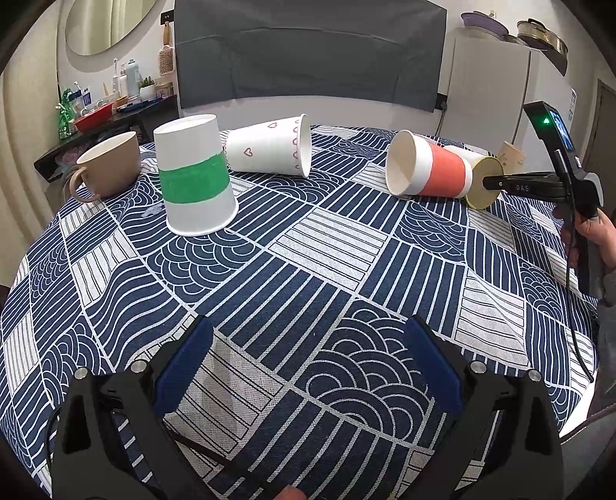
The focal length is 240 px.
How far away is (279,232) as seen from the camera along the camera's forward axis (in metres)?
0.194

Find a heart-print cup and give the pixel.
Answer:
[269,148]

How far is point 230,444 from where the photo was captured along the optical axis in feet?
0.265

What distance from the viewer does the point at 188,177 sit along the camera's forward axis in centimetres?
15.8

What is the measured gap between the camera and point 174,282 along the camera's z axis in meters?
0.149

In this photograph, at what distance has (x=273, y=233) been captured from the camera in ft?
0.632

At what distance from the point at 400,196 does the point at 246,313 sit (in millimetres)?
206

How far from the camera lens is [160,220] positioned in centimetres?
19.9

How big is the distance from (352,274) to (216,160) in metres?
0.135

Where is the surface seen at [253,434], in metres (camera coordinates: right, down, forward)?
(-0.026, 0.088, 0.087)

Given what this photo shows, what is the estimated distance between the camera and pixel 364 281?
161mm

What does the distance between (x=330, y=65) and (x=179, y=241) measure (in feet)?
3.073

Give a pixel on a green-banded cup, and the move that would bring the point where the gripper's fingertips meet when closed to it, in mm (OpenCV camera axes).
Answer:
(194, 177), offset (-85, -90, 28)

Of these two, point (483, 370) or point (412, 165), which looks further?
point (412, 165)

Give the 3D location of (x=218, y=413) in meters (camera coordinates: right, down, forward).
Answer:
(-0.044, 0.082, 0.092)

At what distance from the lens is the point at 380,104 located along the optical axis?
872mm

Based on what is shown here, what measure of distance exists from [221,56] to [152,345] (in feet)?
3.245

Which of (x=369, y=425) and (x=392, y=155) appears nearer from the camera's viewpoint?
(x=369, y=425)

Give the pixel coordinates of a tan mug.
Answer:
(109,164)

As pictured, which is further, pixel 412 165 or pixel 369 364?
pixel 412 165
